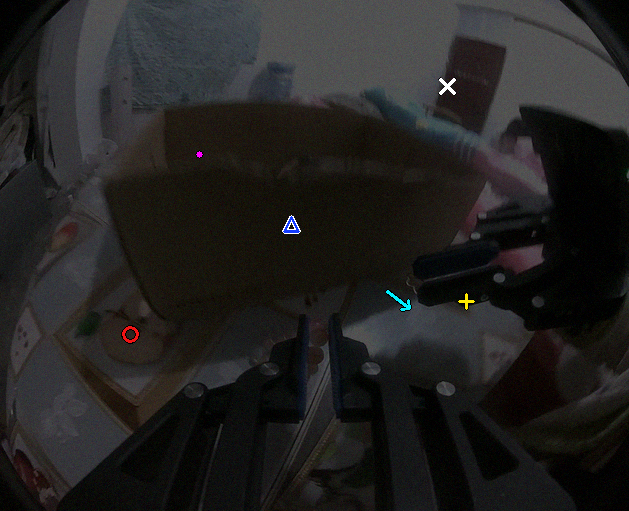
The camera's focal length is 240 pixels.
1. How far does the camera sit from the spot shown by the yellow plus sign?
approximately 11.4 cm
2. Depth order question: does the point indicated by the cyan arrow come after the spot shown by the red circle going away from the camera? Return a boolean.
true
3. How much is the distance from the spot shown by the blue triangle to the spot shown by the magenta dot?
approximately 21.6 cm
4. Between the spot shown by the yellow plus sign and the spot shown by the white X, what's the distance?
approximately 333.9 cm
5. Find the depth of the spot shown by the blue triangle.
approximately 12.9 cm
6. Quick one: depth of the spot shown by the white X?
approximately 204.7 cm
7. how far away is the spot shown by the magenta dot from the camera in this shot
approximately 25.6 cm
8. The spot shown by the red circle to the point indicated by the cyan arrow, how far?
approximately 22.9 cm
